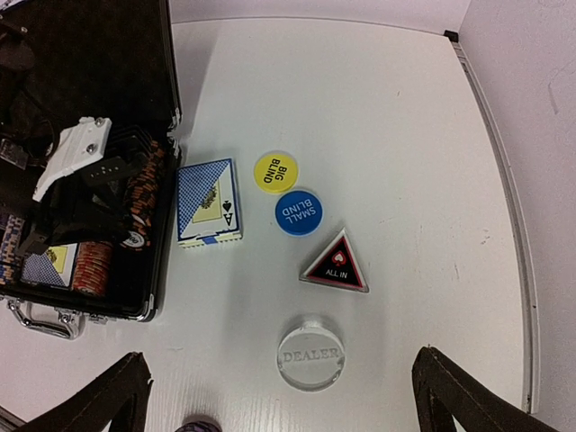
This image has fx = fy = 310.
How far away does the surface at x=244, y=50 sit from the point where this was shot in cm?
45.3
Where along the depth axis is the surface at x=517, y=25, counting from the camera in cm?
30.4
please estimate depth for the briefcase at pixel x=99, y=62
I need it in cm.
29.5
how about the surface at x=478, y=60, is it farther than 20 cm from the camera
Write 1 for yes and 0 for no.
1
Where along the depth axis is the surface at x=313, y=120, counting from the camera in cm?
38.4
Could you estimate how far the surface at x=505, y=384 is from the camera in cm?
24.0
